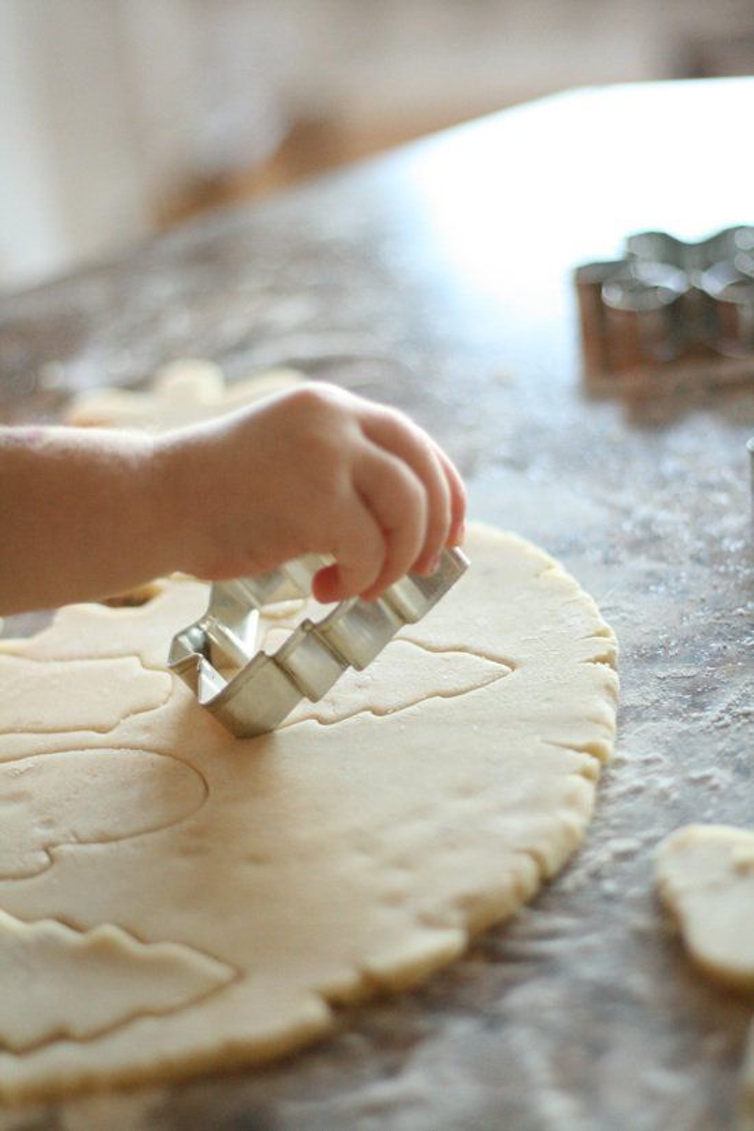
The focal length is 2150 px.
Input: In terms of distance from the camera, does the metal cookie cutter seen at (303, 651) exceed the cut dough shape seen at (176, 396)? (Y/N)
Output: N
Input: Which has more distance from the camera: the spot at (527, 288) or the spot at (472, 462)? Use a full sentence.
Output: Of the spot at (472, 462) and the spot at (527, 288), the more remote from the camera is the spot at (527, 288).
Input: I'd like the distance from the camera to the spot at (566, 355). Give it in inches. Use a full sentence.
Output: The spot at (566, 355) has a depth from the camera of 32.3 inches.
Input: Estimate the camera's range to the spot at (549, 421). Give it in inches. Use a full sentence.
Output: The spot at (549, 421) lies at roughly 29.7 inches from the camera.
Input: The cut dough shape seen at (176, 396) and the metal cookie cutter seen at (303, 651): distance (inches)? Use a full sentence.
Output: The straight-line distance between the cut dough shape seen at (176, 396) and the metal cookie cutter seen at (303, 651) is 11.0 inches.
